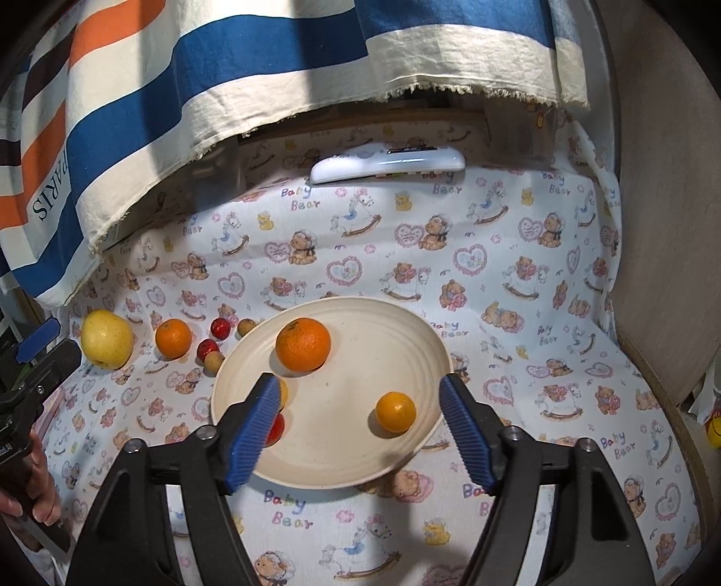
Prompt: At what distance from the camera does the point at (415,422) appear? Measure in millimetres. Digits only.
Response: 182

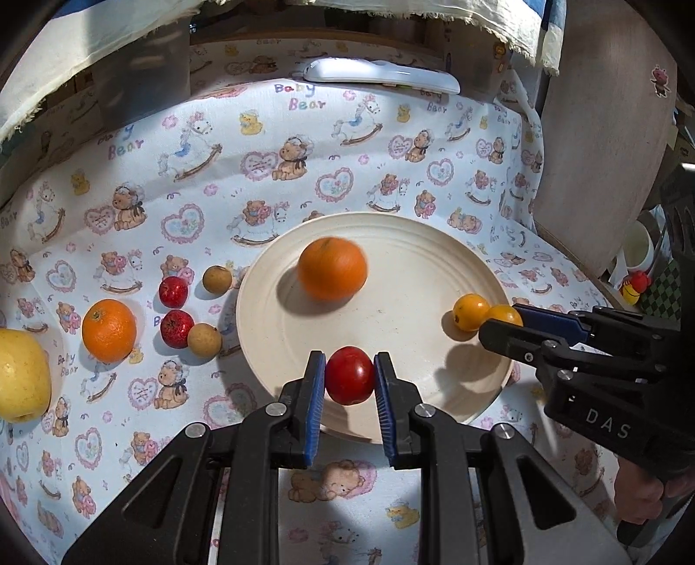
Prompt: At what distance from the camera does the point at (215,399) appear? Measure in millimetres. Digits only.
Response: 145

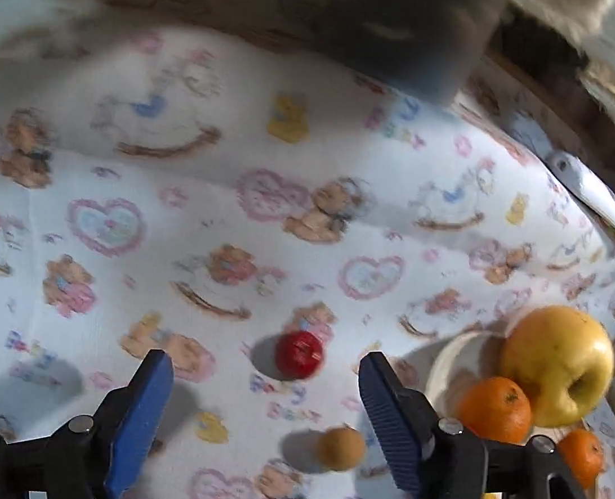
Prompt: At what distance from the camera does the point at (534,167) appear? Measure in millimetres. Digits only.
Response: 159

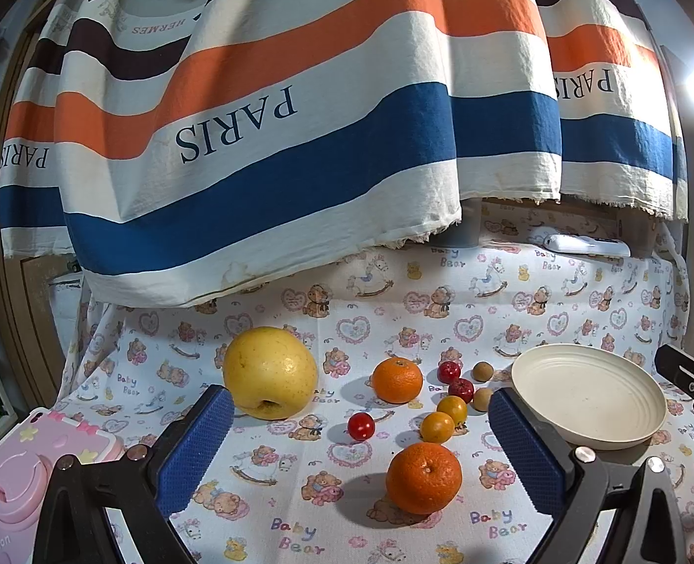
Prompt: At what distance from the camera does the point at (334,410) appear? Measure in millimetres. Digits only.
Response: 278

